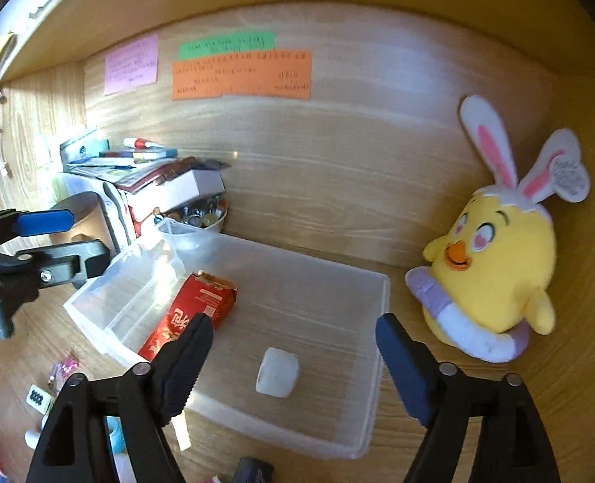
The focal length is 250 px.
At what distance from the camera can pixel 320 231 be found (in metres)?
0.36

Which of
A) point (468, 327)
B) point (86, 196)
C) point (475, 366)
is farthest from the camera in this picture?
point (86, 196)

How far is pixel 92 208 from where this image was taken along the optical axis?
0.23 m

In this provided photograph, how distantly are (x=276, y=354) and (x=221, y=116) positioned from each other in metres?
0.30

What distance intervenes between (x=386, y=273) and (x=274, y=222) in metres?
0.18

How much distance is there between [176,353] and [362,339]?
21.5 cm

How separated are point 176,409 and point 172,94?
39.1cm

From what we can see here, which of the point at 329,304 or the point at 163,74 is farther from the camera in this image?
the point at 163,74

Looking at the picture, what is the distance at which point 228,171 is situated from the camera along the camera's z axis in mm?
348

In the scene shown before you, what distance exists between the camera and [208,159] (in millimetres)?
343

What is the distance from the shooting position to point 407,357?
0.07 m

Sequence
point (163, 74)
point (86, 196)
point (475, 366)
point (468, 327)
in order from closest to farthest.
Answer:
point (468, 327)
point (475, 366)
point (86, 196)
point (163, 74)

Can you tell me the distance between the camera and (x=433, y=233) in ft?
1.03

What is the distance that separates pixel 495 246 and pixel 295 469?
0.25 meters

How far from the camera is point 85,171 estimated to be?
0.25 meters

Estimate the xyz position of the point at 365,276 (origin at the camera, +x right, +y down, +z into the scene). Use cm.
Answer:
(6.2, 3.2, 22.7)

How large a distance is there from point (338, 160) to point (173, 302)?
264 millimetres

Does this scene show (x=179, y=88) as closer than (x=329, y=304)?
No

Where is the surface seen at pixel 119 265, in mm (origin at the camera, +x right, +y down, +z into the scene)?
(-180, 22, 211)

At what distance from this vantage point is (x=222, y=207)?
330 millimetres

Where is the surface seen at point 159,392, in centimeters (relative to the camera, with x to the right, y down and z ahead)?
(-4.1, 4.4, 5.7)

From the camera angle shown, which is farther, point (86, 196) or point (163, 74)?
point (163, 74)

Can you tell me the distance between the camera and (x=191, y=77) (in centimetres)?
28.0
